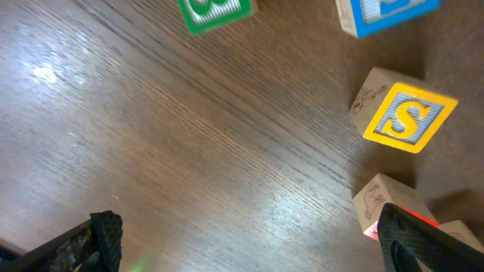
1. Suppose the camera were aimed squarely at the small block near column 454, row 227. Which way, right or left, should it pan to center the cube near column 209, row 14?
left
2. After a 180-degree roll of the camera about its lens axis, is the cube near column 209, row 14 pictured to the left or right of the small block near column 454, row 227?
right
3. With fake shallow focus locked on the nearest part of the scene, which of the small block near column 454, row 227 or the cube near column 209, row 14 would look softer?
the small block
4. Suppose the gripper picks items starting from the bottom of the frame and working up. Which of the cube near column 209, row 14 or the small block near column 454, row 227 does it pick first?
the small block
